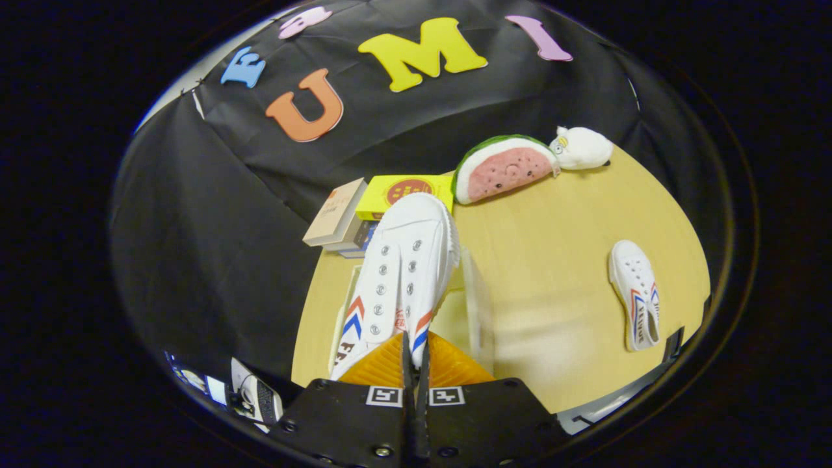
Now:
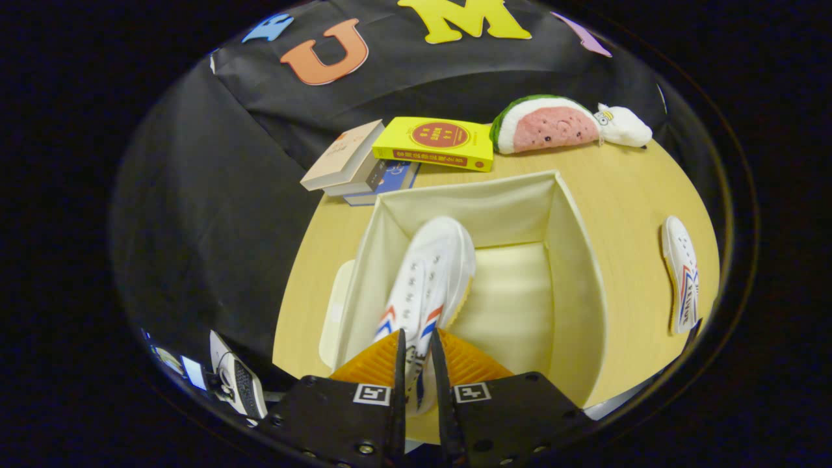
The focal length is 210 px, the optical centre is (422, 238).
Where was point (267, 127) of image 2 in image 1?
[266, 182]
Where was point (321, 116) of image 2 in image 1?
[312, 172]
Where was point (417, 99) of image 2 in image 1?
[393, 151]
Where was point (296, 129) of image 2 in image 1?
[292, 182]
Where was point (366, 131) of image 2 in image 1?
[351, 192]
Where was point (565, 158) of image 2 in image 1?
[519, 199]
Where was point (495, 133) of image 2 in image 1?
[454, 186]
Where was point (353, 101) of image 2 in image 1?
[337, 158]
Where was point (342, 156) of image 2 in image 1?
[333, 218]
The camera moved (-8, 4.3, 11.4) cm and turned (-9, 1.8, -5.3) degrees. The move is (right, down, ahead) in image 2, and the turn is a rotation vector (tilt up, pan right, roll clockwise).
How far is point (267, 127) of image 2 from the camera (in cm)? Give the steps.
In image 1: (266, 182)
Lens distortion: too large to triangulate
Depth ≈ 56.4 cm
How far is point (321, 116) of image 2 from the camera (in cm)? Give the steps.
In image 1: (312, 172)
Lens distortion: too large to triangulate
Depth ≈ 58.6 cm
